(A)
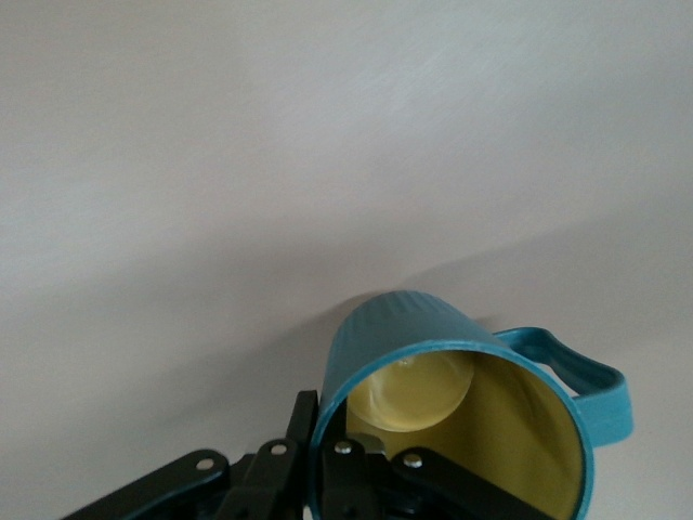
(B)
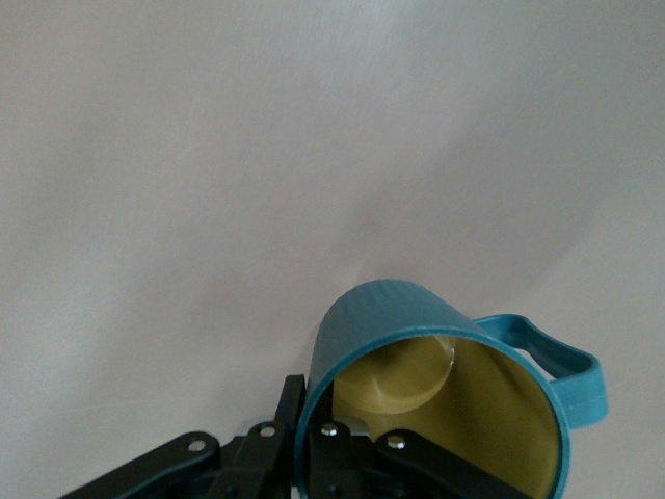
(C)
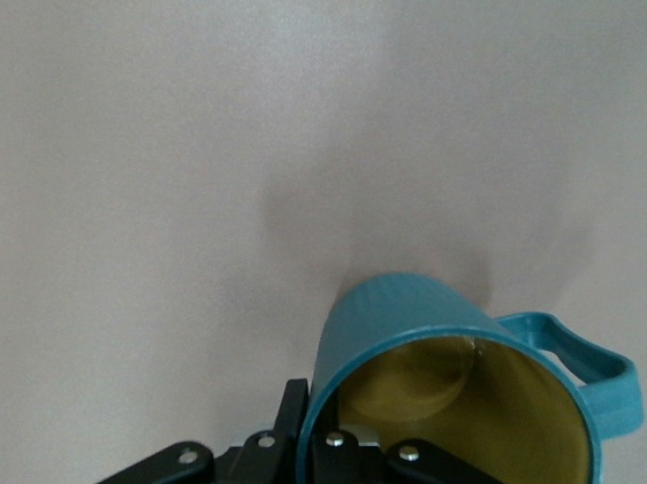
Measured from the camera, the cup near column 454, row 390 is 0.200 metres away.
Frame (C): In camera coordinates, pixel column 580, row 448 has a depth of 0.130 metres.
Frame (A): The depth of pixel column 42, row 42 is 0.206 metres.
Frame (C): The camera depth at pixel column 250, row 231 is 0.205 metres.
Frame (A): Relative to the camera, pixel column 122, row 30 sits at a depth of 0.205 metres.
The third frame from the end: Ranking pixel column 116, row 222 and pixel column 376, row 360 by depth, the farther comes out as pixel column 116, row 222.
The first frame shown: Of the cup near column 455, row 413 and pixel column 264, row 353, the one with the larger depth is pixel column 264, row 353.
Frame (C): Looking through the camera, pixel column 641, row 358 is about 0.214 metres away.
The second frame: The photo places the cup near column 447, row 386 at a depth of 0.193 metres.
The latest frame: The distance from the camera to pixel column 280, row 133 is 0.196 metres.
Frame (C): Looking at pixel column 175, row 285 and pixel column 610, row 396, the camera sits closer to pixel column 610, row 396.
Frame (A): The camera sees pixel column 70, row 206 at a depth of 0.223 metres.
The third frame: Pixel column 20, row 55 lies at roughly 0.191 metres from the camera.
